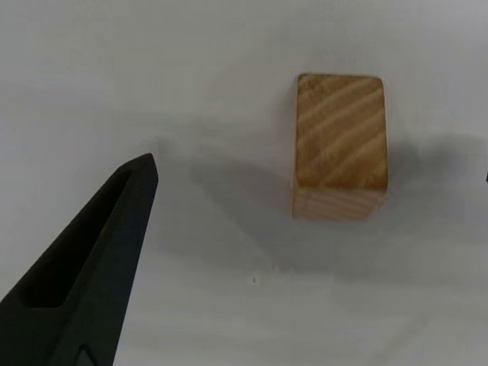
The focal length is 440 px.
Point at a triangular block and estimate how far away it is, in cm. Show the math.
Position in the image: (340, 144)
Endpoints: (294, 145), (387, 149)
Size in pixels = √((387 - 294)² + (149 - 145)²) = 93 px
Real size ≈ 2.5 cm
Distance = focal length × real size / size in pixels = 440 × 2.5 / 93 = 11.8 cm
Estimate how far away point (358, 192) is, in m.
0.118
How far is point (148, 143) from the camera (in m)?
0.139
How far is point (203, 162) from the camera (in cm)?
14.2
